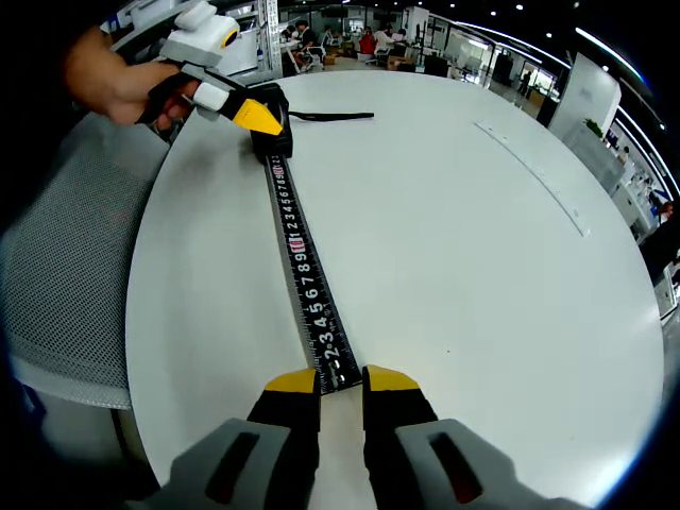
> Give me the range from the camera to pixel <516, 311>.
That's 0.142 m.
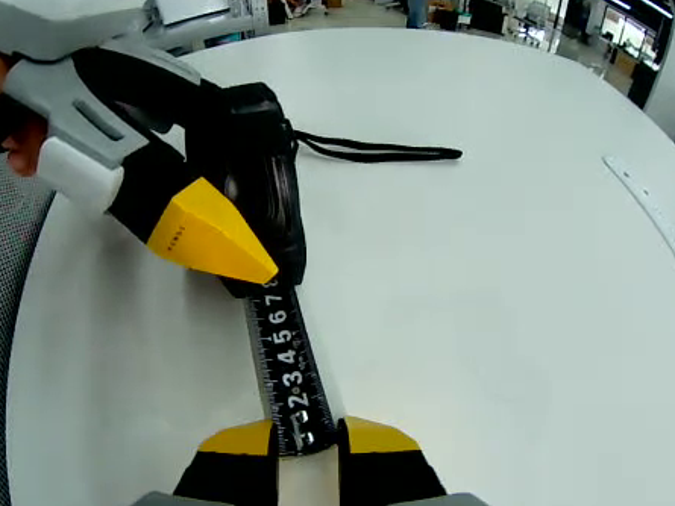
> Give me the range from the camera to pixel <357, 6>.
That's 3.575 m.
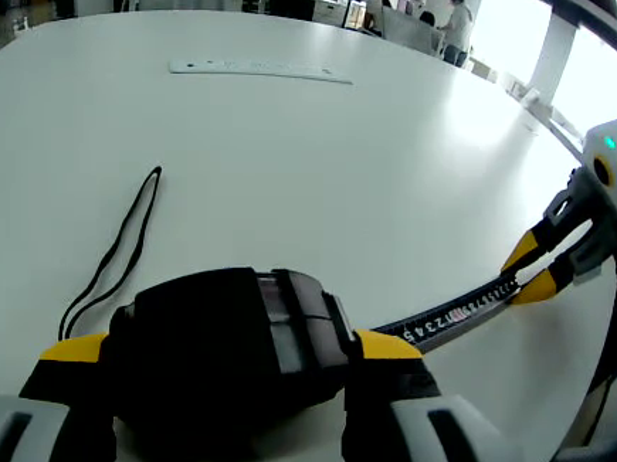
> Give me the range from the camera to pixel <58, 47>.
That's 0.340 m.
